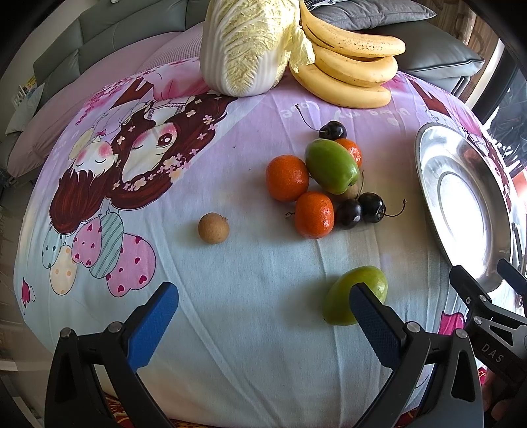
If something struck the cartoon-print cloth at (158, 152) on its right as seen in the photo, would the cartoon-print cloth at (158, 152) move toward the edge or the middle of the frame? the edge
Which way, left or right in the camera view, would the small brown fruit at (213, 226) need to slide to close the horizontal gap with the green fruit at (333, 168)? right
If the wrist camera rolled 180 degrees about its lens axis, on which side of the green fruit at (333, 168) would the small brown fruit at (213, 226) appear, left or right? right
